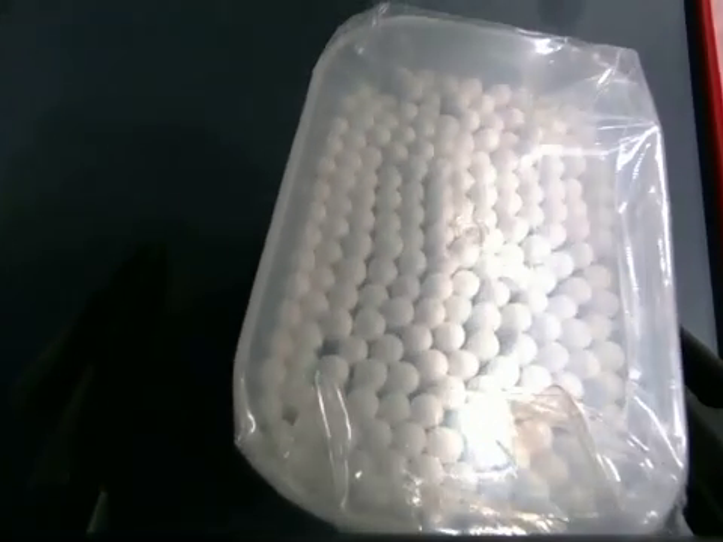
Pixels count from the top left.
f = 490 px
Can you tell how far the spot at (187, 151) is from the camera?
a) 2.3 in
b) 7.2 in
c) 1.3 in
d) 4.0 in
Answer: b)
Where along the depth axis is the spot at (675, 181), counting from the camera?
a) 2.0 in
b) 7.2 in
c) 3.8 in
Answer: b)
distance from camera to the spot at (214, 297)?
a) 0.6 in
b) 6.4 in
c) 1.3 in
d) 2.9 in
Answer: b)
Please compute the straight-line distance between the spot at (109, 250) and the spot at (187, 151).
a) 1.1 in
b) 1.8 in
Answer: b)
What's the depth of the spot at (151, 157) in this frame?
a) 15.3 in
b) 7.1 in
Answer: b)
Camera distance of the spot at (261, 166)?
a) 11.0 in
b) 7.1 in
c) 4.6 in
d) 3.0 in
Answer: b)
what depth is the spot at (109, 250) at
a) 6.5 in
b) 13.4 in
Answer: a)
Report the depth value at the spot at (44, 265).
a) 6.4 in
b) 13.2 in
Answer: a)
